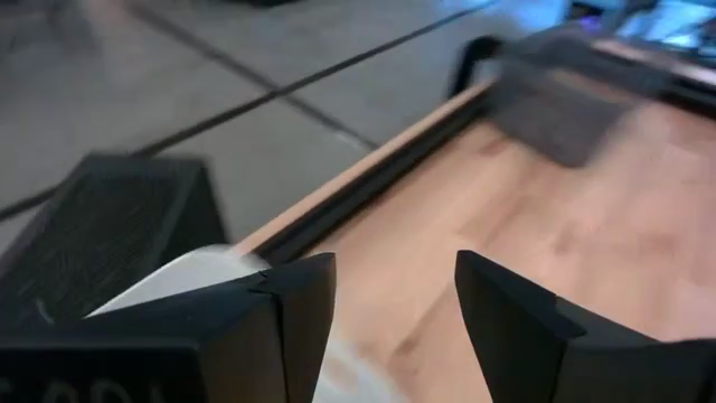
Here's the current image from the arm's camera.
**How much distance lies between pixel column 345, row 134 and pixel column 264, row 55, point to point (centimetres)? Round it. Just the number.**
104

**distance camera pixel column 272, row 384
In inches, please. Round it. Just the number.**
2

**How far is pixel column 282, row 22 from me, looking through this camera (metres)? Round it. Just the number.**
2.87

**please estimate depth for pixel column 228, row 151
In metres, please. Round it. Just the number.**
1.71

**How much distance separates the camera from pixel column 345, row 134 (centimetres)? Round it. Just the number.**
187

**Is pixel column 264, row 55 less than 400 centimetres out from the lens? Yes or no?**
yes

